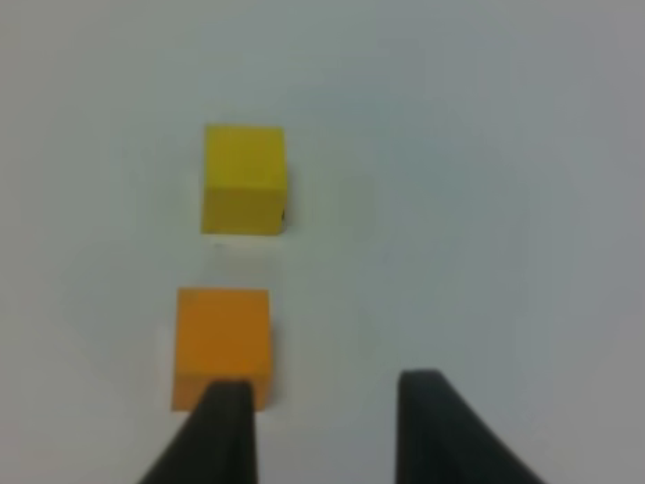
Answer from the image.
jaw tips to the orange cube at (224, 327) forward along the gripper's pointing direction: 21.1cm
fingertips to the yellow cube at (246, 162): 29.5cm
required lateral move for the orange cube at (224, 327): Left
